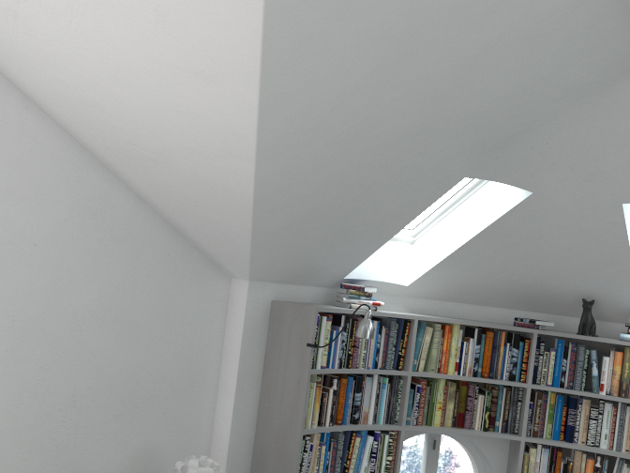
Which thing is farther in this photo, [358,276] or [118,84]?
[358,276]

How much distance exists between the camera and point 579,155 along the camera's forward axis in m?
4.86

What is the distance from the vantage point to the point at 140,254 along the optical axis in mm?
4462

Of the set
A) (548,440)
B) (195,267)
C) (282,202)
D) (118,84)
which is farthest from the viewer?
(548,440)

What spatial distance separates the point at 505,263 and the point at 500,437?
1.25m

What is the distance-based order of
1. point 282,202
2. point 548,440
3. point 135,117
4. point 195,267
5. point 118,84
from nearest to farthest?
point 118,84
point 135,117
point 282,202
point 195,267
point 548,440

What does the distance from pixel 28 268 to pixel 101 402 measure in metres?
0.89

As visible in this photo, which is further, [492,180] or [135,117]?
[492,180]

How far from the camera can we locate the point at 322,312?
545 cm

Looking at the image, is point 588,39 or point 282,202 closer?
point 588,39

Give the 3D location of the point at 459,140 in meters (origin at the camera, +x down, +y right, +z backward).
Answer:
(-0.49, 0.74, -4.28)

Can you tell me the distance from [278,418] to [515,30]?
2.89 m

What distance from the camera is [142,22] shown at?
2.91 metres

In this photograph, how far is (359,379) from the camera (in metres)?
5.60

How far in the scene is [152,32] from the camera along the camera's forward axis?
295cm

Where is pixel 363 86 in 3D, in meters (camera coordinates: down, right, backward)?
(-0.60, 0.19, -3.35)

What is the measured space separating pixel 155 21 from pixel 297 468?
318cm

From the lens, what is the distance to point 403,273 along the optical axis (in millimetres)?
5988

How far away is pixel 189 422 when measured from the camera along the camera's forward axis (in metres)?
4.95

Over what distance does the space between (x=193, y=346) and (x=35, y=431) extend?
1.19 meters

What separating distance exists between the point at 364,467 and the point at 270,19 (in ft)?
12.3

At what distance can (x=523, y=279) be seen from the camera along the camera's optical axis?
5979mm

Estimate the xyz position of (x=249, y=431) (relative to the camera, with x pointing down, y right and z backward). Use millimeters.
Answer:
(1240, -416, -5266)
